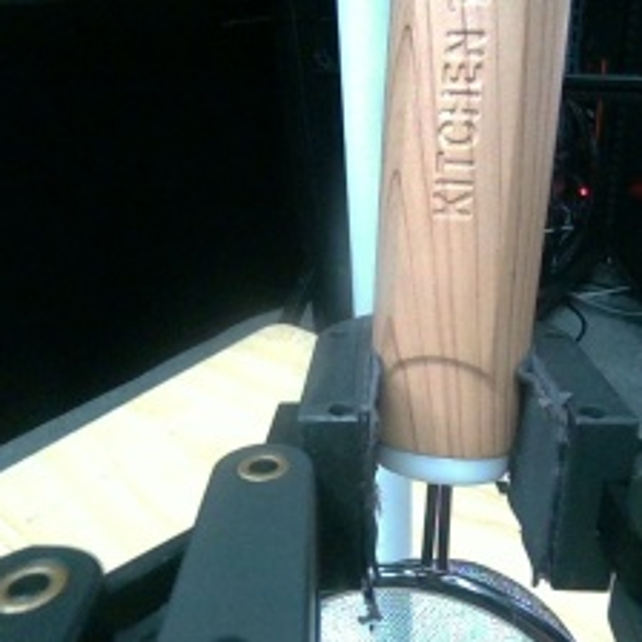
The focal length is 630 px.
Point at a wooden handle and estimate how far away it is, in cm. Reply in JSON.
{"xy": [477, 50], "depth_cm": 8.1}
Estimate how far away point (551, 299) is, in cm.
188.6
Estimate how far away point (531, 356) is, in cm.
9.4
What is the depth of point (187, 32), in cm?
131.8
